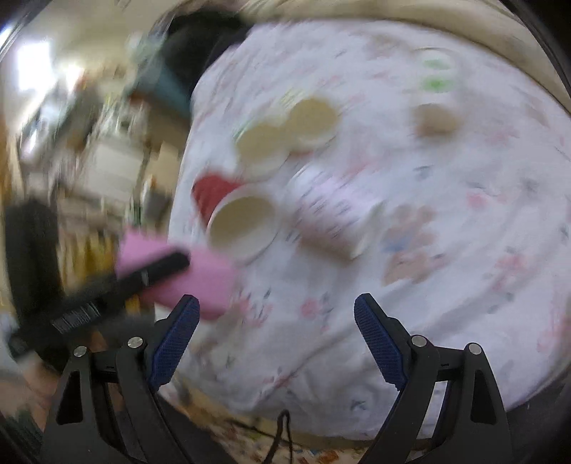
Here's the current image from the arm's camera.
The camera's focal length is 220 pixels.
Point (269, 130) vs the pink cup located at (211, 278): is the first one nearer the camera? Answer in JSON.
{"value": false}
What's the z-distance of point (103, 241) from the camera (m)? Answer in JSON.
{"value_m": 1.385}
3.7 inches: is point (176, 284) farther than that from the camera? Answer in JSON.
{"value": true}
